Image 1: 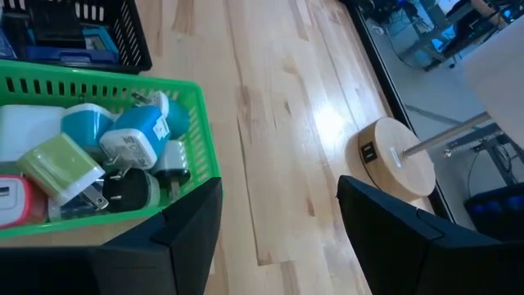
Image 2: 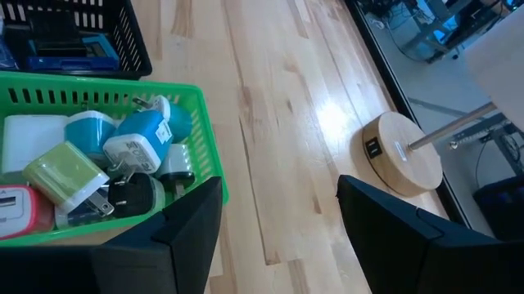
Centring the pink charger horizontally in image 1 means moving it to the right.
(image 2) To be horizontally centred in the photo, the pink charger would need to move right.
